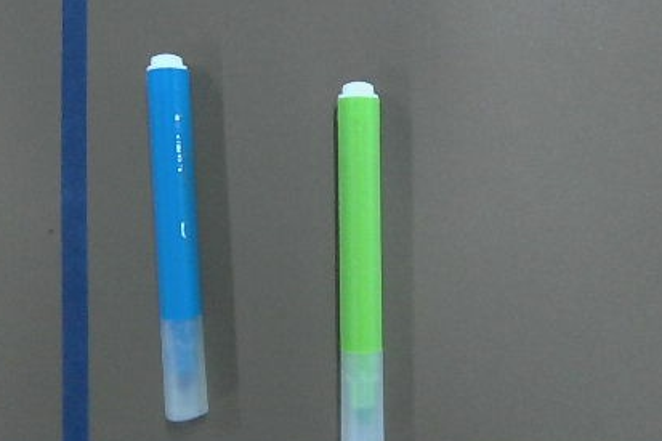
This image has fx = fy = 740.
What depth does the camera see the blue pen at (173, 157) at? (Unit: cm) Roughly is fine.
The distance between the lens and the blue pen at (173, 157) is 27 cm.
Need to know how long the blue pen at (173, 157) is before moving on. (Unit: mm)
Tip to tip, the blue pen at (173, 157) measures about 134 mm.
